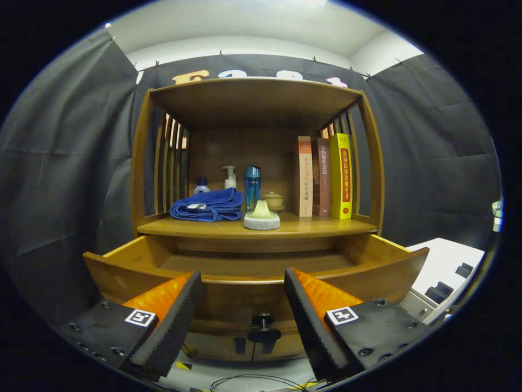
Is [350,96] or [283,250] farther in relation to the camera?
[283,250]

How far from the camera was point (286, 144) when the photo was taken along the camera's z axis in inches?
28.54

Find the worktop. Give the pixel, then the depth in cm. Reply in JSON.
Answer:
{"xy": [312, 226], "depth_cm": 39.4}

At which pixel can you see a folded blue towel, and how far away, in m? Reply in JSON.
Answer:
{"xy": [208, 206], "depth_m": 0.457}

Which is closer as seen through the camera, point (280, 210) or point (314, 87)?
point (314, 87)

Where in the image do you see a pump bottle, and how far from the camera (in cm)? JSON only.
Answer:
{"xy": [230, 177], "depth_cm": 67.7}

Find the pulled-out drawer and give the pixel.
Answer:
(236,292)

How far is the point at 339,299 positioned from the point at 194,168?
2.405 ft

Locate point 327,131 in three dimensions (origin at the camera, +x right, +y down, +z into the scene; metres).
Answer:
(0.283, -0.309, 0.667)

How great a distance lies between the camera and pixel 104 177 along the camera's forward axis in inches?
29.68

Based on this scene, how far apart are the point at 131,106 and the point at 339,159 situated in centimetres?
147.8

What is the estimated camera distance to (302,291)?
0.339 feet

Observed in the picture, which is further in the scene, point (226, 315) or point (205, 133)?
point (205, 133)

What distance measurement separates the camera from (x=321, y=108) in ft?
1.633

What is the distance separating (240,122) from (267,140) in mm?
148

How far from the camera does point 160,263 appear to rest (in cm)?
37.1

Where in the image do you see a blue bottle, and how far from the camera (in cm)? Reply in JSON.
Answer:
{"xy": [252, 186], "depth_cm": 66.1}

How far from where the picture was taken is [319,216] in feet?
1.773

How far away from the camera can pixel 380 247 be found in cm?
30.3

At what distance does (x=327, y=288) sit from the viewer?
104 millimetres

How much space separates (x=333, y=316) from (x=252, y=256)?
456 millimetres

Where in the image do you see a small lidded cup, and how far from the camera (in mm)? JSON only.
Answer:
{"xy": [275, 201], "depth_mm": 632}

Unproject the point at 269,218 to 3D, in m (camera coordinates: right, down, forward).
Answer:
(0.017, 0.054, 0.374)
